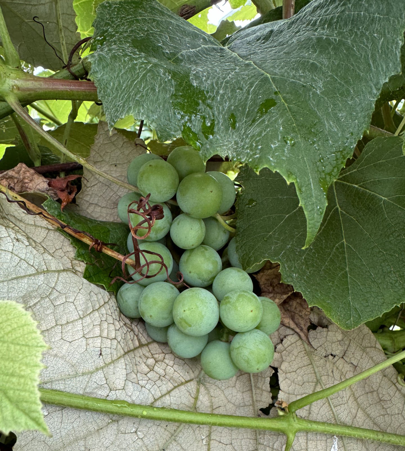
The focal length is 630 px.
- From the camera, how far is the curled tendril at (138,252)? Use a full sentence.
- The distance from the camera to the curled tendril at (138,252) is 231 mm.
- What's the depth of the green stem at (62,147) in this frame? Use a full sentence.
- From the lens, the green stem at (62,147) is about 241 mm away.
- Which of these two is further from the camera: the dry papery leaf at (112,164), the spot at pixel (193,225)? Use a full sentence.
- As for the dry papery leaf at (112,164) and the spot at pixel (193,225), the farther away is the dry papery leaf at (112,164).
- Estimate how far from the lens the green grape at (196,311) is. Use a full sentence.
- The green grape at (196,311) has a depth from the camera of 219 mm.
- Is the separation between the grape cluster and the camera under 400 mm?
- yep
